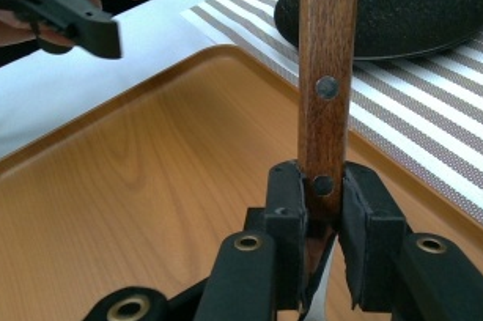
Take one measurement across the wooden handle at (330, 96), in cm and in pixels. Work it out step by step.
True span ~ 1.1 cm
Edge pixels: (300, 96), (347, 97)
Apparent span = sqrt((347 - 300)**2 + (97 - 96)**2) = 47 px
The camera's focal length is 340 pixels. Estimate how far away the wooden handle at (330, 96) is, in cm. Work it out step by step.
Distance = focal length * true span / apparent span = 340 * 1.1 / 47 = 8.0 cm
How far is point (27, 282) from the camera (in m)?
0.222
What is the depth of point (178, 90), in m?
0.325
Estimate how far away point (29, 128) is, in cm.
34.5
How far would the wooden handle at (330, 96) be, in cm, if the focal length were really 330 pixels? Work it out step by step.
Distance = focal length * true span / apparent span = 330 * 1.1 / 47 = 7.7 cm
